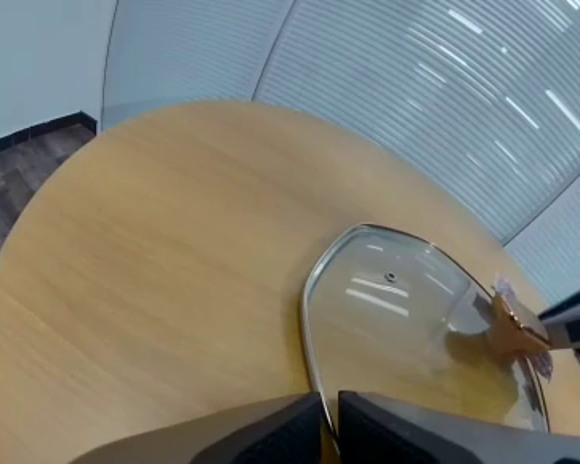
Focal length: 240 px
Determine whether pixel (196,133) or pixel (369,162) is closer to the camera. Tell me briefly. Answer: It looks like pixel (196,133) is nearer.
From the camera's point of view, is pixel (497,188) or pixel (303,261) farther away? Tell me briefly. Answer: Pixel (497,188), it's more distant.
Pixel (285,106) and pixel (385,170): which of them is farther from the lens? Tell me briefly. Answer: My answer is pixel (285,106).
